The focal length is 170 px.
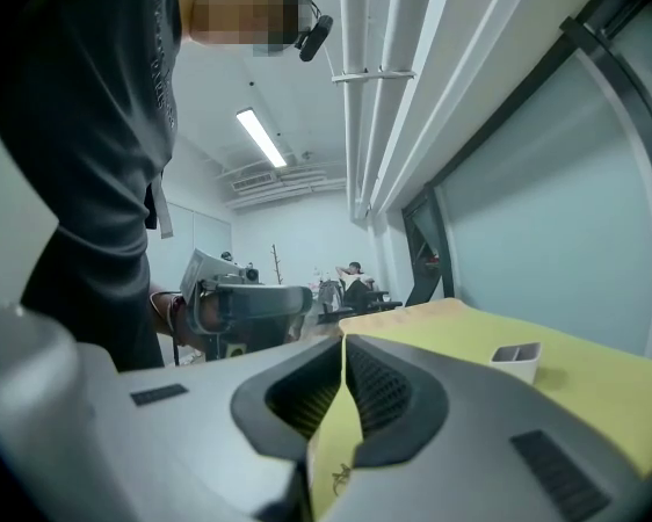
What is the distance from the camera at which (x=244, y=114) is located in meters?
1.462

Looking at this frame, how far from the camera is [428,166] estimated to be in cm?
121.5

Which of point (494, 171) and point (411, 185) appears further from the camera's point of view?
point (411, 185)

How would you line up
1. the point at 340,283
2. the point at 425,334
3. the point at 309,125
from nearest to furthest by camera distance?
the point at 425,334
the point at 309,125
the point at 340,283

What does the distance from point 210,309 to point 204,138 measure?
3470mm

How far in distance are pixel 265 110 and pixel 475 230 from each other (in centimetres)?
293.0

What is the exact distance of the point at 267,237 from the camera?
3738 mm

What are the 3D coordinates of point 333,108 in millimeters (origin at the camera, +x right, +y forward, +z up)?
(64, 1982, 2182)

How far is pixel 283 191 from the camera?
3.358m

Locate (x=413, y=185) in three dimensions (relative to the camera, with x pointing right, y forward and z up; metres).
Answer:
(0.916, 1.596, 0.798)

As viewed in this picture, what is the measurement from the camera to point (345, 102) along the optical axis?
32.25 inches

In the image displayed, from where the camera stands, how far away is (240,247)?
378.6cm

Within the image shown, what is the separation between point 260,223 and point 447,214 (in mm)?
3575

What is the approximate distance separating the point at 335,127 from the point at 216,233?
9.976 feet

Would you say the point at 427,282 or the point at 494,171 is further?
the point at 427,282

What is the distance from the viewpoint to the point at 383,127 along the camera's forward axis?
3.260ft

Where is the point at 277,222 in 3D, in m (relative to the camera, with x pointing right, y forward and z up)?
(-1.066, 3.732, 0.844)

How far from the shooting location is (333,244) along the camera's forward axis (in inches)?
140.02

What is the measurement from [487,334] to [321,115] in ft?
9.936

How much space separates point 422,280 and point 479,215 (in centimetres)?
81.0

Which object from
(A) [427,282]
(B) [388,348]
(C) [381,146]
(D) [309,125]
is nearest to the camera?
(B) [388,348]

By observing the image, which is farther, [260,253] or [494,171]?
[260,253]

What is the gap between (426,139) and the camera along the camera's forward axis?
3.125 feet
